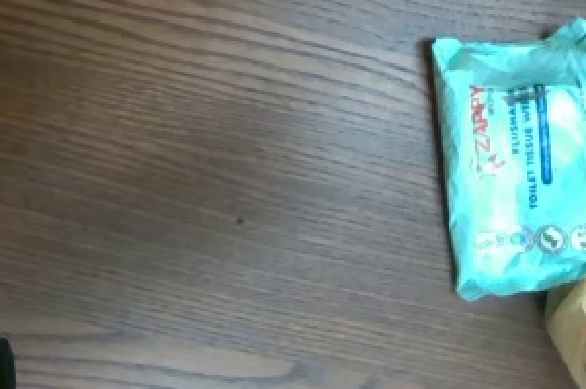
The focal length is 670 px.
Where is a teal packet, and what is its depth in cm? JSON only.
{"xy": [515, 89], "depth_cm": 30.6}
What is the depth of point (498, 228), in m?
0.316
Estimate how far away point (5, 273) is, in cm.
31.3
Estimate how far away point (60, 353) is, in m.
0.320
